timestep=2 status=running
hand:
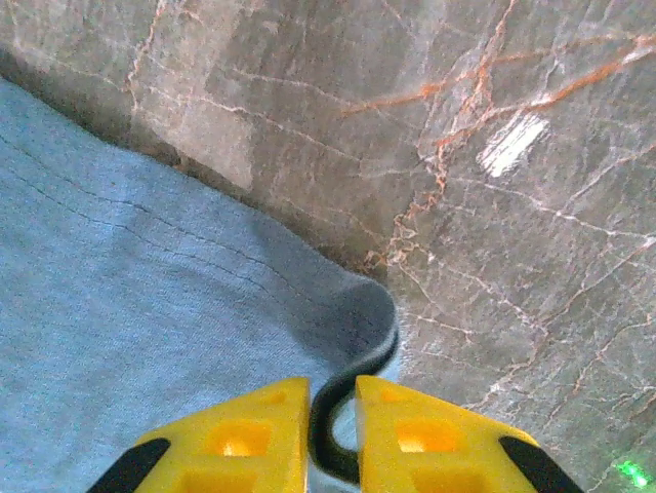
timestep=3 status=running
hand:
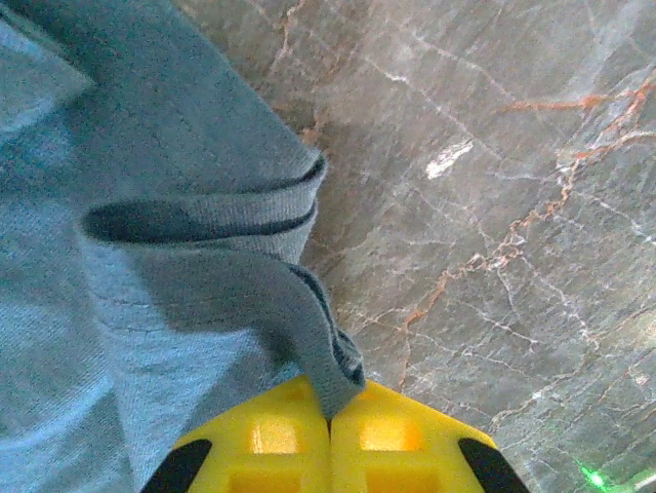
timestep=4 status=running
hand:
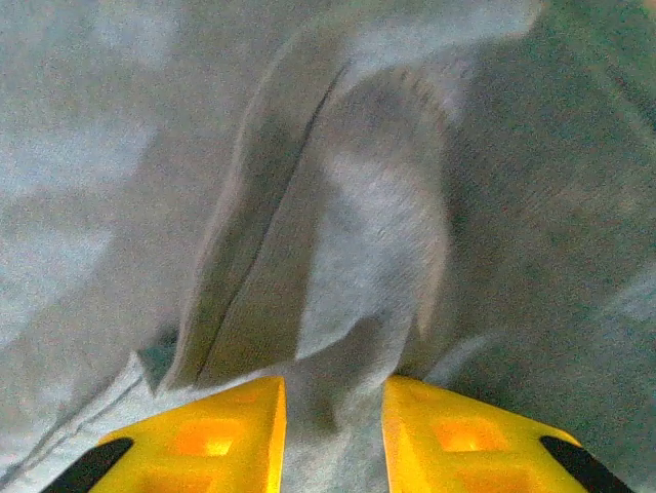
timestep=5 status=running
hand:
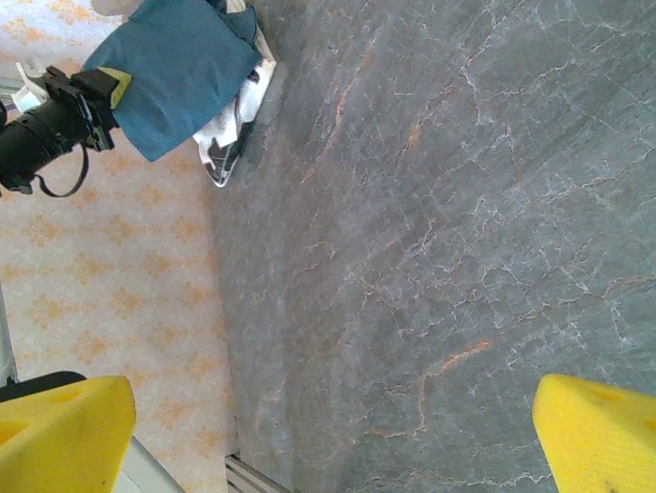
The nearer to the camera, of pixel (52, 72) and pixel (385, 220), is pixel (385, 220).
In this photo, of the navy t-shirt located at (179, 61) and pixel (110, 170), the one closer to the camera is the navy t-shirt located at (179, 61).
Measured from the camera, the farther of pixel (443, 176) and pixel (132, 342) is pixel (132, 342).
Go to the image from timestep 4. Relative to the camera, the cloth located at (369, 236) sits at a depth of 8.3cm.
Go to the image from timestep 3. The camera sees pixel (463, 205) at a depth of 8.8cm.
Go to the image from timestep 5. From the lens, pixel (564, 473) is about 8.4cm away.
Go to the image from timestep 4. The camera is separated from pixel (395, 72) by 6.9cm.
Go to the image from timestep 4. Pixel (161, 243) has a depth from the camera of 10.0cm.
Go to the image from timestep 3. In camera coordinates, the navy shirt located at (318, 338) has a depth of 7.7cm.
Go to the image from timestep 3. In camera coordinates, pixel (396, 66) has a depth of 7.3cm.
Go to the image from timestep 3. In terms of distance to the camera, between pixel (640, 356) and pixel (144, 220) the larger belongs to pixel (640, 356).
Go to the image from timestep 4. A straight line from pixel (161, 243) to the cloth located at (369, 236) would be 5.3cm long.
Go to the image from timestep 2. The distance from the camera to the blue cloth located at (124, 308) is 10.4cm.
